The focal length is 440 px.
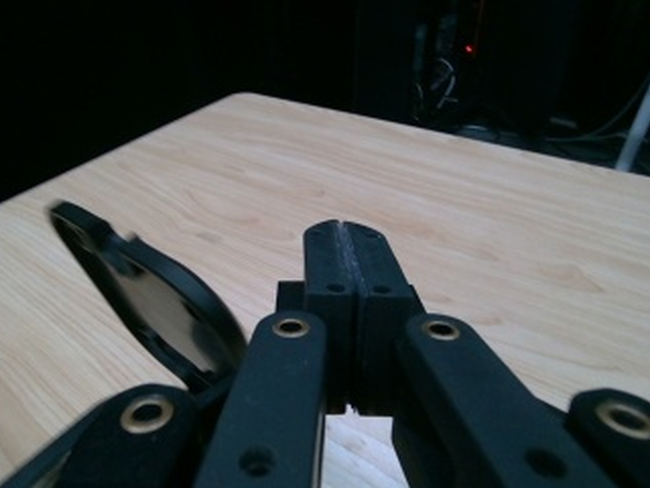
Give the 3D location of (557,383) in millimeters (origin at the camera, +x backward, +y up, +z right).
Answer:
(-252, -78, 130)

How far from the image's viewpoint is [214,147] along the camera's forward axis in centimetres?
51.3

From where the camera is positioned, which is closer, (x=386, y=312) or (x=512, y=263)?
(x=386, y=312)

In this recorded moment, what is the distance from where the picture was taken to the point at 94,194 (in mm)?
444

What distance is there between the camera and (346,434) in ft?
0.763

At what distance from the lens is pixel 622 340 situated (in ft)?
0.899

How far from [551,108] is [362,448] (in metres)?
1.514

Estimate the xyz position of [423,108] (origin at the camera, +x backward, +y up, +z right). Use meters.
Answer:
(-1.875, 0.569, 0.412)

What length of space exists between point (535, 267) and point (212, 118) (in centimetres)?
43.3

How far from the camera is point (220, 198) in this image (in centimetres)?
42.5

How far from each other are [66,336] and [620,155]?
69.46 inches

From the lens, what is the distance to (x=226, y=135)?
53.8 centimetres

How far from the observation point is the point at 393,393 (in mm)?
81

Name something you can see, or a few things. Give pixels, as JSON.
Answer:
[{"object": "black lid", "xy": [149, 299]}]

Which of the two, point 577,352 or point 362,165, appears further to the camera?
point 362,165

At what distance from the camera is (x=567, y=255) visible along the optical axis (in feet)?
1.109

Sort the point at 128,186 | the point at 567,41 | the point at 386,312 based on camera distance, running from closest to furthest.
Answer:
the point at 386,312
the point at 128,186
the point at 567,41

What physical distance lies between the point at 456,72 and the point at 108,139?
1.377 meters
